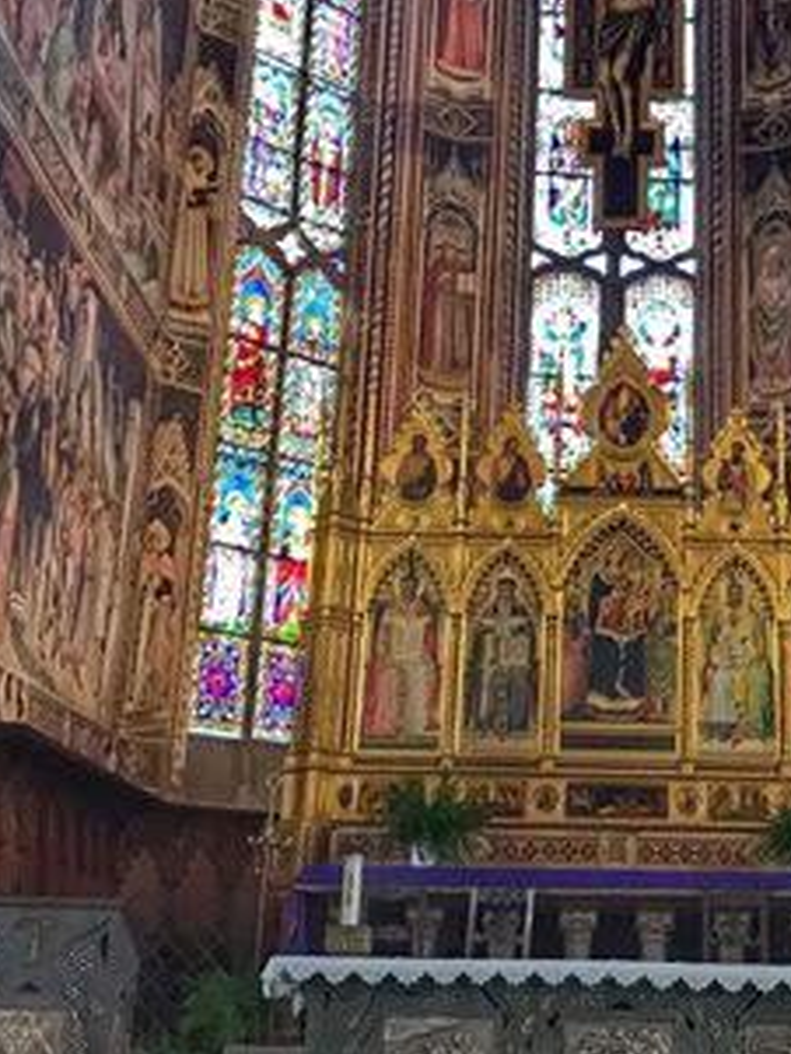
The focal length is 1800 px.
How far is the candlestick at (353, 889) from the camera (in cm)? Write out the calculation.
Endpoints: (355, 851), (349, 927)
True span: about 37.7 cm
Span in the image = sqrt((355 - 349)^2 + (927 - 851)^2) = 76 px
Distance = focal length * true span / span in the image = 1800 * 37.7 / 76 = 892.9 cm
